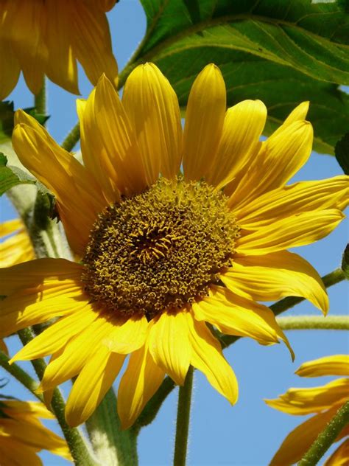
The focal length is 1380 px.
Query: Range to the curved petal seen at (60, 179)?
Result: 692 millimetres
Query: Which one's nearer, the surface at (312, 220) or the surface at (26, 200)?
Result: the surface at (312, 220)
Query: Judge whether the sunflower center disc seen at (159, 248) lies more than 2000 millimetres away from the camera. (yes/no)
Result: no
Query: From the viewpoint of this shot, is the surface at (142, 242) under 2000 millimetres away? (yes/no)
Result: yes
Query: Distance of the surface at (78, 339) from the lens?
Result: 656 millimetres
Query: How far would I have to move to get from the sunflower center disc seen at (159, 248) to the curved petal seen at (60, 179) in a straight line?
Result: 62 millimetres
